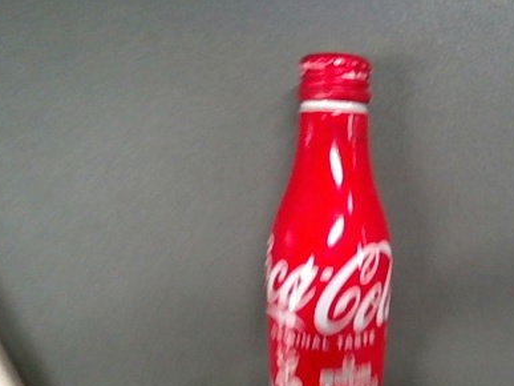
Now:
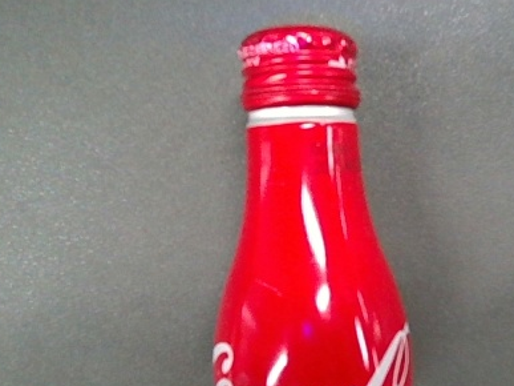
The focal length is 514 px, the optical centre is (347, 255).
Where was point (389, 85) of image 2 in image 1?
[410, 87]
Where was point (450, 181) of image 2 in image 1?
[446, 155]
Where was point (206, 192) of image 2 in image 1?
[283, 148]
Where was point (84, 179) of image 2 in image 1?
[204, 132]
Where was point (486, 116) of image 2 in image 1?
[474, 113]
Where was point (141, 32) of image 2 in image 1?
[251, 39]
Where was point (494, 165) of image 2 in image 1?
[476, 146]
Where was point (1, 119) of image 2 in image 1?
[154, 89]
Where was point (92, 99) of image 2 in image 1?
[215, 80]
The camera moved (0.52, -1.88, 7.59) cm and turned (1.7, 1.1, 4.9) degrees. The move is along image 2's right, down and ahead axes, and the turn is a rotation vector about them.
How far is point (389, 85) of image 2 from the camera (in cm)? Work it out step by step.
Same point in image 1: (410, 87)
Lens distortion: small
Without the rotation = (410, 87) rotated by (-1.7, -1.1, -4.9) degrees = (386, 100)
Parallax in y = 100 - 85 = 15 px
Pixels from centre = 100 - 255 = -155 px
Depth = (focal length * move down - pixels from centre * move ahead) / parallax = (514 * (-1.88) - (-155) * 7.59) / 15 = (-966.32 - (-1176.45)) / 15 = 210.13 / 15 = 14.0 cm
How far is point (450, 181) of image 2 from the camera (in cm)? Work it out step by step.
Same point in image 1: (446, 155)
Lens distortion: small
Without the rotation = (446, 155) rotated by (-1.7, -1.1, -4.9) degrees = (427, 163)
Parallax in x = 427 - 450 = -23 px
Pixels from centre = 427 - 347 = 80 px
Depth = (focal length * move right - pixels from centre * move ahead) / parallax = (514 * 0.52 - 80 * 7.59) / (-23) = (267.28 - 607.2) / (-23) = -339.92 / (-23) = 14.8 cm
